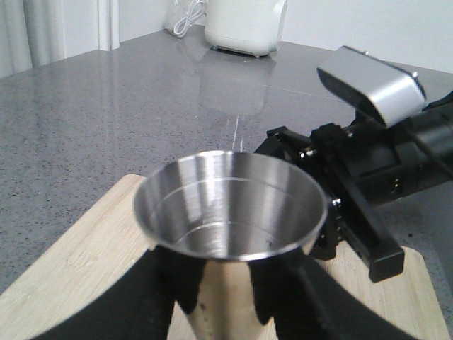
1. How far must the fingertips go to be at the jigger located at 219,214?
0.6 in
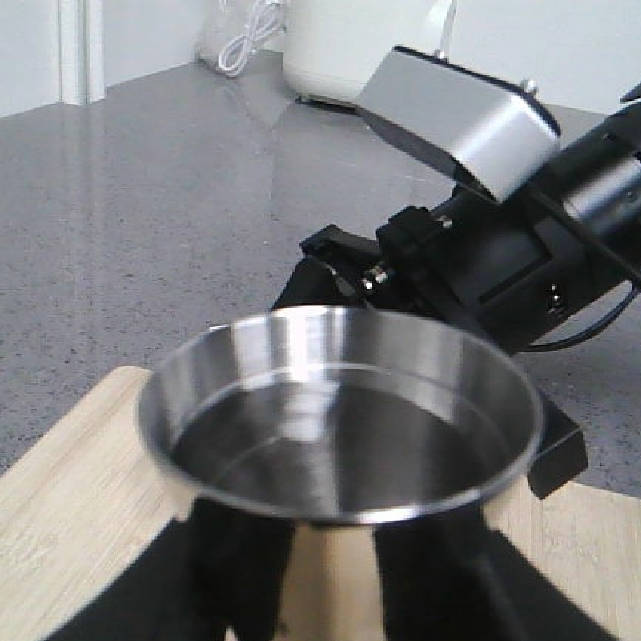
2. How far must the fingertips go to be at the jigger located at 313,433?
0.8 in
